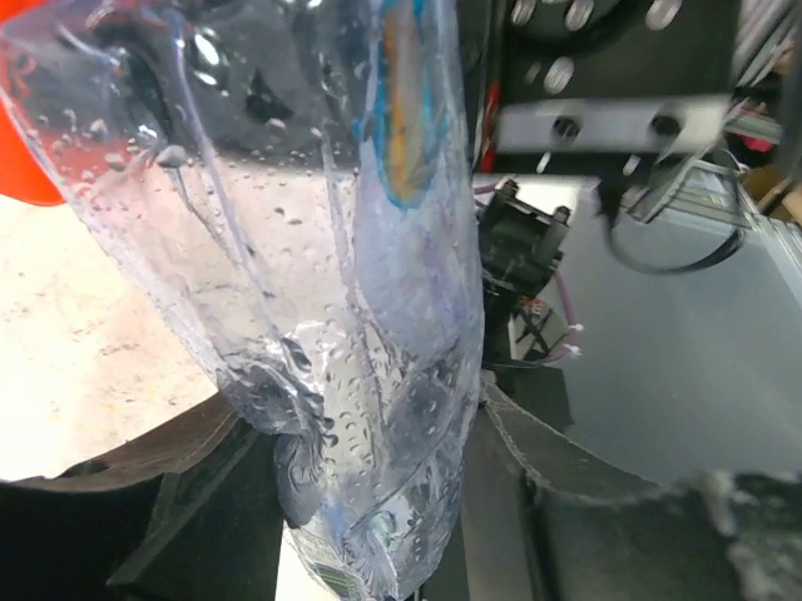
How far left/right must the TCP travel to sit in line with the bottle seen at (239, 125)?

left: 1.3 cm

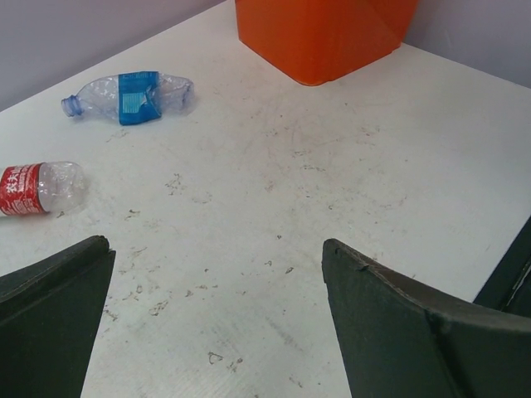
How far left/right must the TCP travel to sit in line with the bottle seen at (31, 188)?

left: 23.3 cm

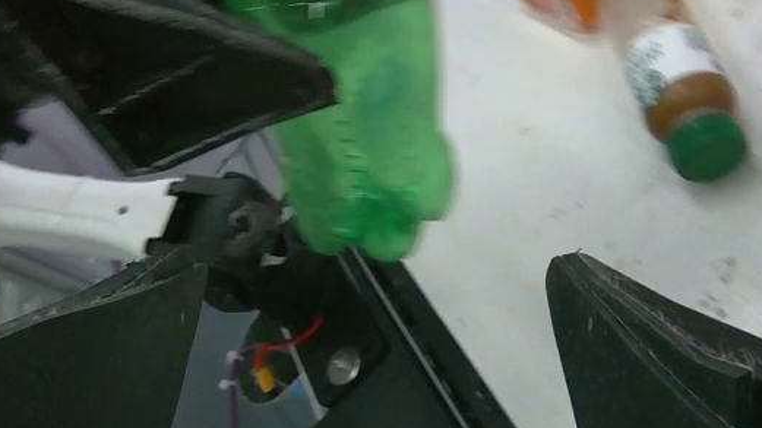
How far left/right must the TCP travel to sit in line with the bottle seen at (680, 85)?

right: 16.8 cm

